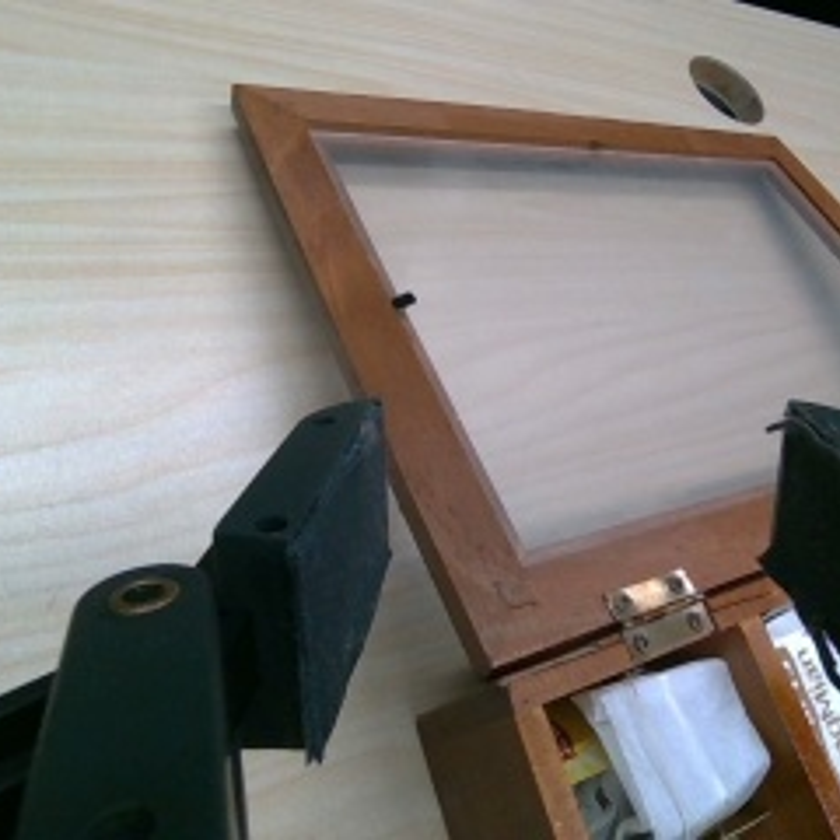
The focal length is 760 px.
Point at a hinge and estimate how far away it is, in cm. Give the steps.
Location: (659, 607)
Edge pixels: (646, 581), (675, 648)
Span in pixels = sqrt((675 - 646)^2 + (648 - 581)^2) = 73 px
Physical span ≈ 1.6 cm
Depth = focal length * physical span / span in pixels = 760 * 1.6 / 73 = 16.7 cm
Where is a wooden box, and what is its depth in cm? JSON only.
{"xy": [600, 281], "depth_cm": 28.7}
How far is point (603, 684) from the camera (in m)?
0.16
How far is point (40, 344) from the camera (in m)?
0.18
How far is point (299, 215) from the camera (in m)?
0.21
